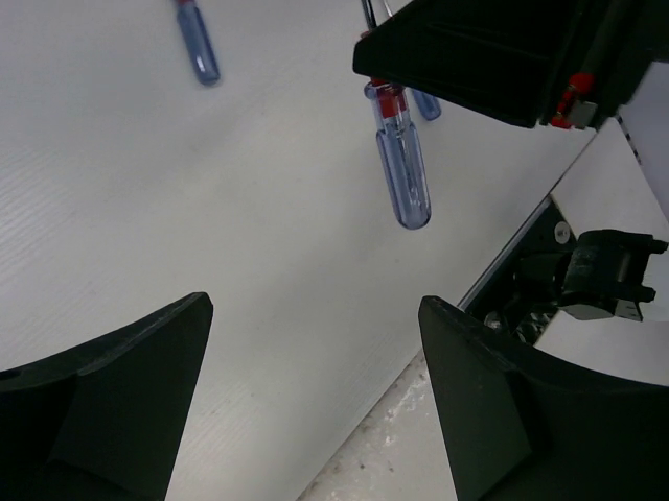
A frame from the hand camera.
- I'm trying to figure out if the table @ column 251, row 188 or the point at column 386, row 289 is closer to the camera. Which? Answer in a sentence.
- The table @ column 251, row 188 is the nearer one.
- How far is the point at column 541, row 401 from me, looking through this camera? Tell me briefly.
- Approximately 6.6 cm.
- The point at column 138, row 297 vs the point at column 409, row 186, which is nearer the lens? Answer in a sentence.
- That would be the point at column 409, row 186.
